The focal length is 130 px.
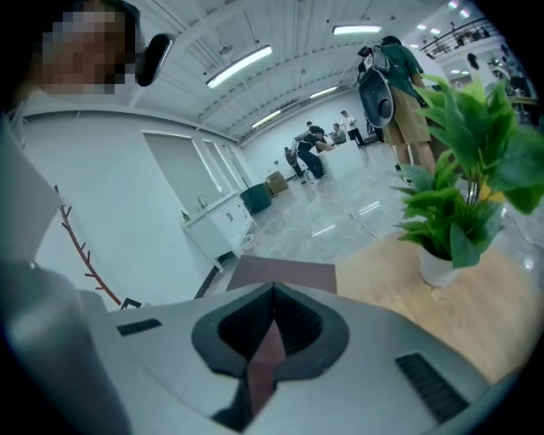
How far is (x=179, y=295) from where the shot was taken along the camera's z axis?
1102 mm

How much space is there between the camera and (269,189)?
4413 mm

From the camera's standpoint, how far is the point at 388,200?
103.2 centimetres

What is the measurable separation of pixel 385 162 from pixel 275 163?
400.3cm

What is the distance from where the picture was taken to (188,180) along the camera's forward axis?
2.065 metres

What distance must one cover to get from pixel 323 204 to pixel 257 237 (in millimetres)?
1104

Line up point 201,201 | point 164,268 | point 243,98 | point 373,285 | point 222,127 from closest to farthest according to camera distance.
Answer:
1. point 373,285
2. point 164,268
3. point 201,201
4. point 243,98
5. point 222,127

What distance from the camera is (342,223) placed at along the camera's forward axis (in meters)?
1.167

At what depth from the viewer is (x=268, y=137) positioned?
4.709m

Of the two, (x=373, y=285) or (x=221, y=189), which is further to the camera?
(x=221, y=189)

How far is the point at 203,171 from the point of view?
258.4 cm

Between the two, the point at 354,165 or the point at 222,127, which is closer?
the point at 354,165

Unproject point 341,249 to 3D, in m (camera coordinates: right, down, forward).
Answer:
(0.529, 0.242, 0.919)

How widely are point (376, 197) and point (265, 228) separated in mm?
1649

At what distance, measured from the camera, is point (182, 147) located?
216.6 centimetres

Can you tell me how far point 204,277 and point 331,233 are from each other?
1616 millimetres

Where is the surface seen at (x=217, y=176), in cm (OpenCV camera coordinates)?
(-136.0, -102.2, 292.3)
